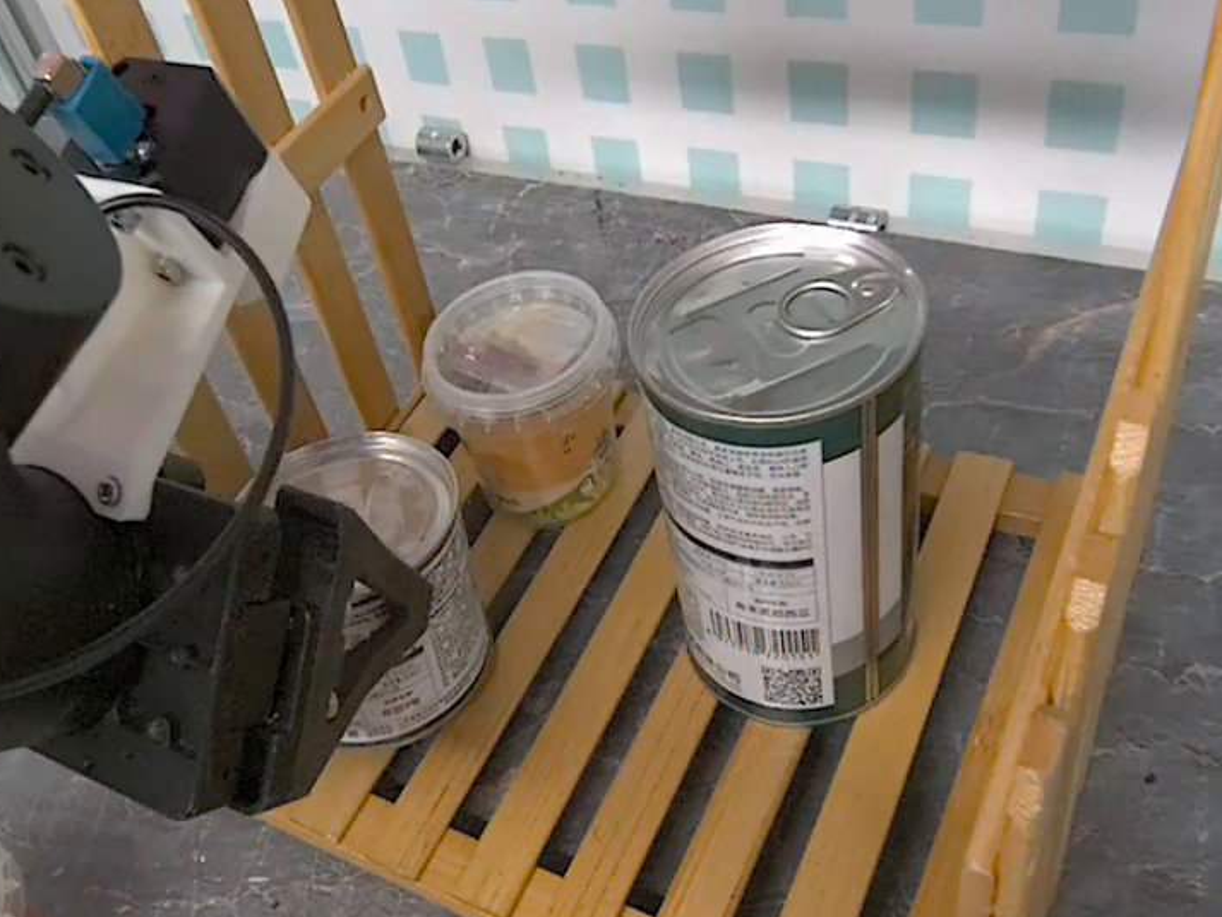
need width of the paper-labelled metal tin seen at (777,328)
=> Approximately 67 millimeters.
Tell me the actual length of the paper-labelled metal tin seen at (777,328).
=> Around 139 millimeters long.
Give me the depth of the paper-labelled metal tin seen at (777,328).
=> Roughly 303 millimeters.
